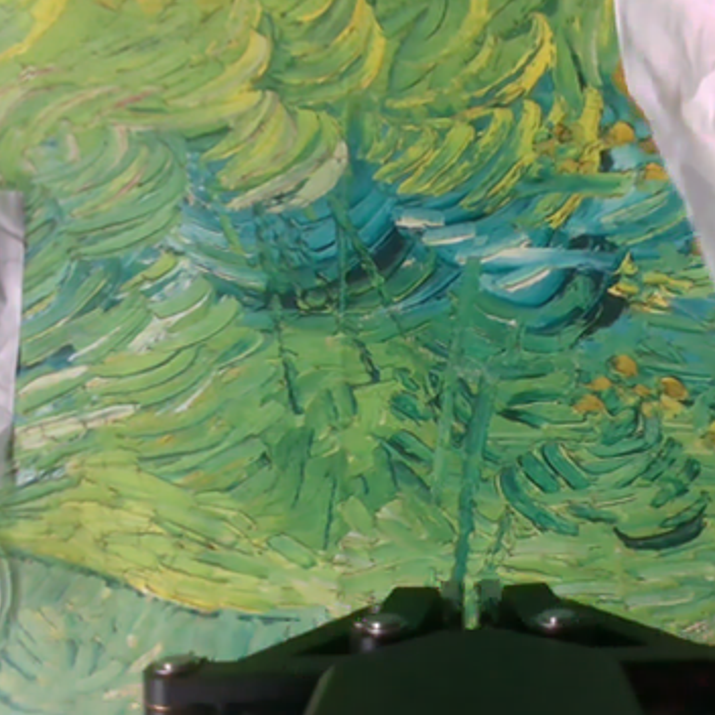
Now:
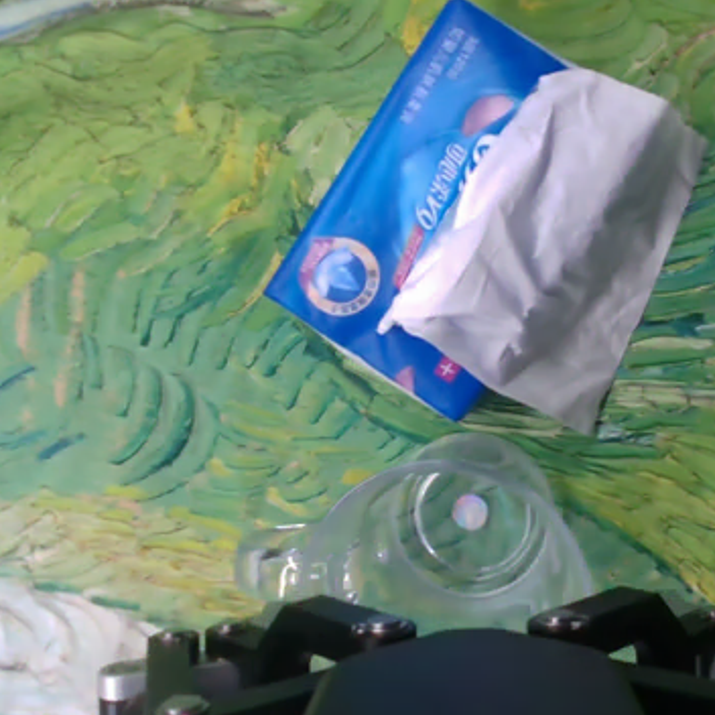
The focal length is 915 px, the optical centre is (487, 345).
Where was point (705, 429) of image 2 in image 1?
[108, 445]
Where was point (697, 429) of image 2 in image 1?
[101, 448]
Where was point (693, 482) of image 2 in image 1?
[113, 496]
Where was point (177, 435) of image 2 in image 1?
out of view
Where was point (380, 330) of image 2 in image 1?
out of view
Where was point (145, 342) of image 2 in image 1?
out of view
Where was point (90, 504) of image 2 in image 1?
out of view
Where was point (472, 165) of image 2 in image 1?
out of view
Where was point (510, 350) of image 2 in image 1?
out of view
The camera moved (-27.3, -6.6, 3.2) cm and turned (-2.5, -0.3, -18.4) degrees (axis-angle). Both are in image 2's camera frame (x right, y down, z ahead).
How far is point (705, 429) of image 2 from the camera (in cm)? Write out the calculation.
Same point in image 1: (108, 445)
Lens distortion: small
Without the rotation = (108, 445) rotated by (2.5, 0.3, 18.4) degrees = (108, 282)
Disparity in x = 108 − 705 = -597 px
Pixels from centre = 108 − 487 = -379 px
Depth = (focal length × move right − pixels from centre × move ahead) ÷ disparity = (915 × (-27.3) − (-379) × 3.2) ÷ (-597) = (-24979.5 − (-1212.8)) ÷ (-597) = -23766.7 ÷ (-597) = 39.8 cm
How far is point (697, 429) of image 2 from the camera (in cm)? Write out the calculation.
Same point in image 1: (101, 448)
Lens distortion: small
Without the rotation = (101, 448) rotated by (2.5, 0.3, 18.4) degrees = (101, 283)
Disparity in x = 101 − 697 = -596 px
Pixels from centre = 101 − 487 = -386 px
Depth = (focal length × move right − pixels from centre × move ahead) ÷ disparity = (915 × (-27.3) − (-386) × 3.2) ÷ (-596) = (-24979.5 − (-1235.2)) ÷ (-596) = -23744.3 ÷ (-596) = 39.8 cm
